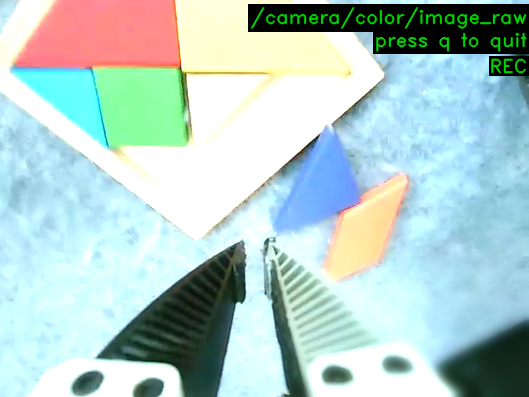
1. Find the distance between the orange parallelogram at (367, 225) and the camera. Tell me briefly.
I'd say 188 mm.
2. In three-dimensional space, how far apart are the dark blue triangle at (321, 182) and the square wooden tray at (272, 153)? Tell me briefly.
approx 26 mm
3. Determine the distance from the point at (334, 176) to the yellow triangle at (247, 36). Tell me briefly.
It comes to 71 mm.
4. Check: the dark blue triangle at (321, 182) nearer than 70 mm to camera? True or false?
False
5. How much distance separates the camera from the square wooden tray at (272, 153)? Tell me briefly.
Maybe 171 mm.
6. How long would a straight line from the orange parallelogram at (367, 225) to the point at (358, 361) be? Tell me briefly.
About 121 mm.
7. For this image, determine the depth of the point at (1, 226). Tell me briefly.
201 mm, roughly.
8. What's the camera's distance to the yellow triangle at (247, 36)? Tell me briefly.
I'd estimate 146 mm.
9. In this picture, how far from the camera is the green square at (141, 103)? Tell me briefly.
It's 159 mm away.
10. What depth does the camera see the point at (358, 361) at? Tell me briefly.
About 74 mm.
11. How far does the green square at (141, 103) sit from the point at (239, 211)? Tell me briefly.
About 71 mm apart.
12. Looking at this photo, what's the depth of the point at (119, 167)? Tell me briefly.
Estimated at 175 mm.
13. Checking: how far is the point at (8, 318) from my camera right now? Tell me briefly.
It's roughly 234 mm from the lens.
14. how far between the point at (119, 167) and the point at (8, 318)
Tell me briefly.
My estimate is 141 mm.
